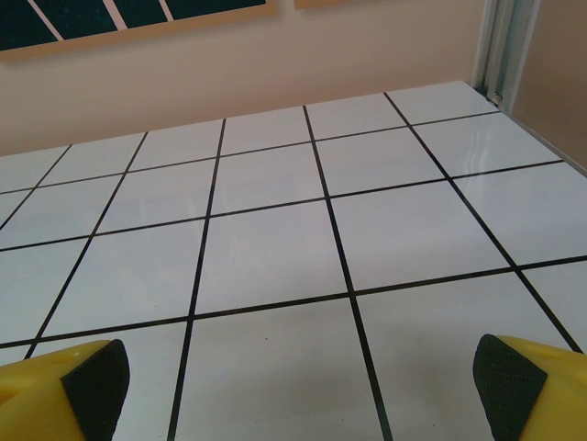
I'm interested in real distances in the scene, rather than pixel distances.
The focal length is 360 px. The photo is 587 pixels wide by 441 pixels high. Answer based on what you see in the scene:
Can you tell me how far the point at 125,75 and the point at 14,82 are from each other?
0.130m

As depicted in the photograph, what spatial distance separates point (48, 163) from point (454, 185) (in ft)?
1.448

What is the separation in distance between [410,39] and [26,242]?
0.458 metres

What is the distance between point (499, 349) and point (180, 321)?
185 mm

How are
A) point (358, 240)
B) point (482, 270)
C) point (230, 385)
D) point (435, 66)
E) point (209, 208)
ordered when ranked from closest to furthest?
point (230, 385), point (482, 270), point (358, 240), point (209, 208), point (435, 66)

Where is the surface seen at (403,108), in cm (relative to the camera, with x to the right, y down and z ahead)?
(12.3, -12.9, 40.4)

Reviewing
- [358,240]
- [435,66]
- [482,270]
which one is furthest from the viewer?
[435,66]

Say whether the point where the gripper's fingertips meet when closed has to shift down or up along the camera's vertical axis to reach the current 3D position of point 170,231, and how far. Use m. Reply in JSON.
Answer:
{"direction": "up", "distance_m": 0.028}

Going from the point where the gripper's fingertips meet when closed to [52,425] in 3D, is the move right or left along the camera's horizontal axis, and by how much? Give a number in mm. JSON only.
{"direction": "left", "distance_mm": 47}

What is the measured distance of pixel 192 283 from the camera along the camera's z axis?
0.246 m

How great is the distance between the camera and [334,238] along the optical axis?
0.853 ft

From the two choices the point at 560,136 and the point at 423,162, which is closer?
the point at 423,162

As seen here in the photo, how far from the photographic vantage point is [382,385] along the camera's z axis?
176 mm

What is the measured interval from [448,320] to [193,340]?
0.145 m

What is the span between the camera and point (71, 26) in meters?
0.398

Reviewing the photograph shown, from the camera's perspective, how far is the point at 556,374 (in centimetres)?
6.9

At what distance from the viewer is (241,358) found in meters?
0.198

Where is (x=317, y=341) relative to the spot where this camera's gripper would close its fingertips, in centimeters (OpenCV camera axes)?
(1.1, 3.0, 10.6)

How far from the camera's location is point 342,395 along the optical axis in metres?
0.175

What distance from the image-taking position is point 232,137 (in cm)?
40.9

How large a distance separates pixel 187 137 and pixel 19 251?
0.673 ft

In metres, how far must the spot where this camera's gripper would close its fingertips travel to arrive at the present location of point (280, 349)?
0.111

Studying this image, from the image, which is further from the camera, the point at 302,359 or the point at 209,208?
the point at 209,208

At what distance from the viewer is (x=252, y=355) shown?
0.650 feet

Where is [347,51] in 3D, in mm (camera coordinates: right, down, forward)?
(65, -208, 436)

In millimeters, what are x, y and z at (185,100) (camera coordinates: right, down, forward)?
(-135, -156, 455)

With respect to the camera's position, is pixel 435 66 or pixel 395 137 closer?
pixel 395 137
